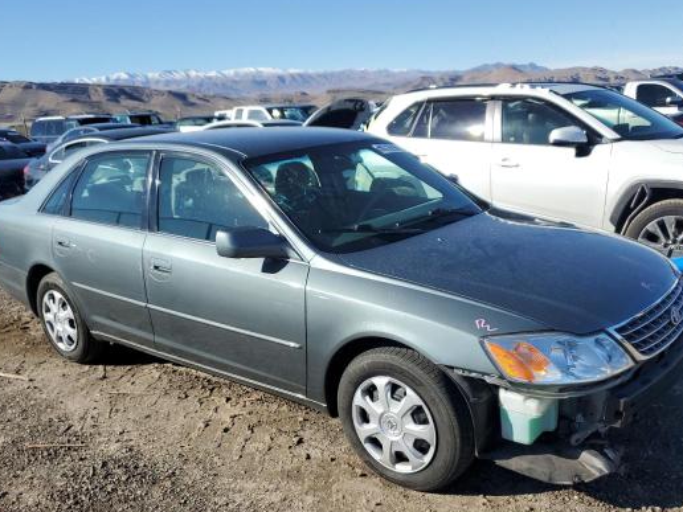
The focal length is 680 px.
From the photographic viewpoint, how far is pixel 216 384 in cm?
456

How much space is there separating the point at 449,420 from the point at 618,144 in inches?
160

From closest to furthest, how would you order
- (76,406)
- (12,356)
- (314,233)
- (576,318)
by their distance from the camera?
(576,318), (314,233), (76,406), (12,356)

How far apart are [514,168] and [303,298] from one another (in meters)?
3.76

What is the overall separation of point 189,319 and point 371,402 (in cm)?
130

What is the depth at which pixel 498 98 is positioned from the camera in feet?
22.1

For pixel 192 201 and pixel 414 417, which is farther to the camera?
pixel 192 201

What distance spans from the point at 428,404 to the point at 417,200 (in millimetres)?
1571

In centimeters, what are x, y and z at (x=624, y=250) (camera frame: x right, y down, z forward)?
(152, -3, 366)

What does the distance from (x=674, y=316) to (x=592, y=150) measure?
3.19 meters

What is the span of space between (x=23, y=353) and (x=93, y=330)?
3.47 ft

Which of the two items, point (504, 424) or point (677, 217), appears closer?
point (504, 424)

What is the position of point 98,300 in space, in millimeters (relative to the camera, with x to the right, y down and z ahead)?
(-1619, 300, 4542)

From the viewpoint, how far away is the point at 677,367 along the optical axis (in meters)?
3.15

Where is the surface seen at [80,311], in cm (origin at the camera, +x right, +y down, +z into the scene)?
(-182, 39, 475)

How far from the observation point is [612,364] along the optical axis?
111 inches

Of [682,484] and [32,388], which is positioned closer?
[682,484]

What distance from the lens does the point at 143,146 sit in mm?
4416

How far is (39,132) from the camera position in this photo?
2432 cm

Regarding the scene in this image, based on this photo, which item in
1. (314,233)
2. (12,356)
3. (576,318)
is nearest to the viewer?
(576,318)

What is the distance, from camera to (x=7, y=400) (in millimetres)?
4552

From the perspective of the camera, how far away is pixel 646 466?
3.25 metres

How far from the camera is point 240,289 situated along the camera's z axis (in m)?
3.64
